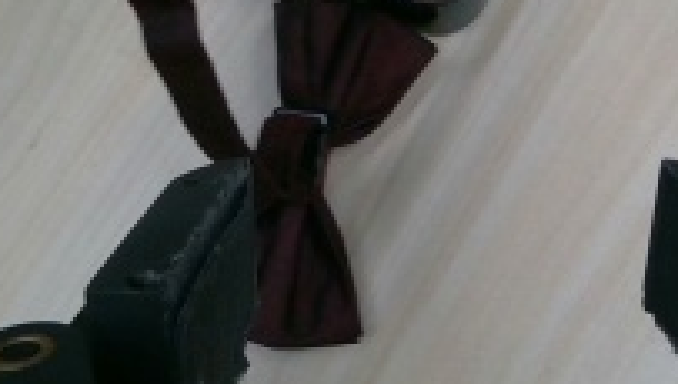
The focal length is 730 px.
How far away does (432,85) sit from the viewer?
10.04 inches

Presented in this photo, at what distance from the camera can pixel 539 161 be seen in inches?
9.60

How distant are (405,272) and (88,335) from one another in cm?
18.0

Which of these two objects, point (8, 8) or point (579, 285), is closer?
point (579, 285)

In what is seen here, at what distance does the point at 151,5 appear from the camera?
157 millimetres

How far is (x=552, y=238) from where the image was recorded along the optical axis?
239mm

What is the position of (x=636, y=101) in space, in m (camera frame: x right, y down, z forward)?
(0.102, -0.031, 0.241)

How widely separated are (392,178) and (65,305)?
0.125m

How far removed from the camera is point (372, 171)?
254mm

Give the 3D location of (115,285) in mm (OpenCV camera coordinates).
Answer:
(-22, 9, 73)

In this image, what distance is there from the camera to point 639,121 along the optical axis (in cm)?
24.0

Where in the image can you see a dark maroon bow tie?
(308,252)

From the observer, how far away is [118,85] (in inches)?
10.88

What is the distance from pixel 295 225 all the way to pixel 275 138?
3.0cm

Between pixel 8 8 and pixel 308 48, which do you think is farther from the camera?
pixel 8 8

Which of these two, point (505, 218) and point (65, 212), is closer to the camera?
point (505, 218)

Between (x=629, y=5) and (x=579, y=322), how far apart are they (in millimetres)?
112

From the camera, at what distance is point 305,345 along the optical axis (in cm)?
24.4
